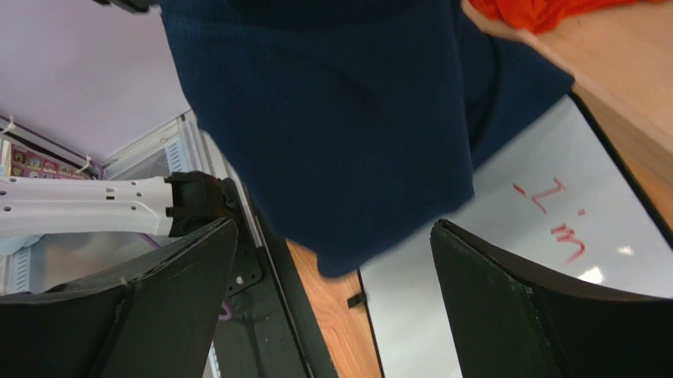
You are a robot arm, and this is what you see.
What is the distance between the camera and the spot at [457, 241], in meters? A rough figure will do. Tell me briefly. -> The spot at [457, 241] has a depth from the camera of 0.12 m.
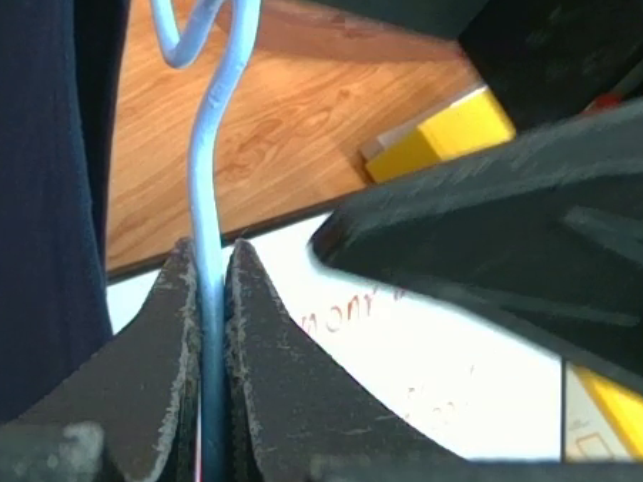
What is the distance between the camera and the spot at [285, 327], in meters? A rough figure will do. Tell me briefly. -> The spot at [285, 327] has a depth from the camera of 0.11 m.
